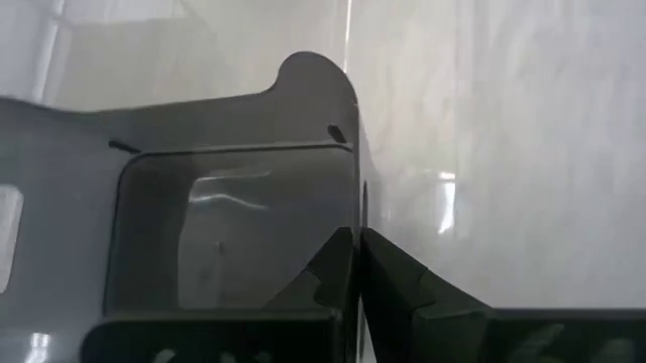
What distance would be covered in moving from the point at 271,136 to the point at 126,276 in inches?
4.45

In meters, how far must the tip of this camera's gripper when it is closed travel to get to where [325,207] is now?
0.066

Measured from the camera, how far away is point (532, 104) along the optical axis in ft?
0.597

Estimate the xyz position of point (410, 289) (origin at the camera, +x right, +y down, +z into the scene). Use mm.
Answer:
(17, 21, 65)

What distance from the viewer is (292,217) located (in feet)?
0.582

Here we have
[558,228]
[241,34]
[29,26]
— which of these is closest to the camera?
[558,228]

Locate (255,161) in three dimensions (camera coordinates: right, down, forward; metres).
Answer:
(-0.039, -0.013, 0.182)

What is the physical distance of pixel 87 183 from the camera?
0.186 meters

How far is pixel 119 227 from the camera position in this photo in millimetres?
186

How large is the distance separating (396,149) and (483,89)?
2.41 inches

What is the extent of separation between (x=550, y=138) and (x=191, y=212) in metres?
0.205

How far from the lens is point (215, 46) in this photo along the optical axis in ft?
0.771

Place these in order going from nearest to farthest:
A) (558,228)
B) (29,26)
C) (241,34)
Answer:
1. (558,228)
2. (241,34)
3. (29,26)

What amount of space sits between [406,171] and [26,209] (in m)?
0.214

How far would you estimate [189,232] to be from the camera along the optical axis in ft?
0.608

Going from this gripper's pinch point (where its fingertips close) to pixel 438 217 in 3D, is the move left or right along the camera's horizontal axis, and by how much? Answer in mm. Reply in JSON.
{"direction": "right", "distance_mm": 53}

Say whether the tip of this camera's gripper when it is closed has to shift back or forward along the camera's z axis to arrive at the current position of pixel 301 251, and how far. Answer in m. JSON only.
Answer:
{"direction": "forward", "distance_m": 0.065}

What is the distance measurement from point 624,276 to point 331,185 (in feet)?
0.500

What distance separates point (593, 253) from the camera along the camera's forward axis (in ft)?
0.540

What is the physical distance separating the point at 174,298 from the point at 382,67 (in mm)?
183

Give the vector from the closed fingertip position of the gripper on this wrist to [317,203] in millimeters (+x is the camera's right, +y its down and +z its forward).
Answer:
(-15, -9, 66)

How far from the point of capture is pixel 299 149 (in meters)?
0.178

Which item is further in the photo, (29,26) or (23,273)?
(29,26)

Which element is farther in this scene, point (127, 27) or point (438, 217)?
point (127, 27)

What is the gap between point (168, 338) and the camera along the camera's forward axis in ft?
0.116

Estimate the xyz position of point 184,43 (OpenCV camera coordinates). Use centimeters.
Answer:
(-10.6, -10.5, 24.2)

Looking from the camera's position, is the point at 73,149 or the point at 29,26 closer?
the point at 73,149
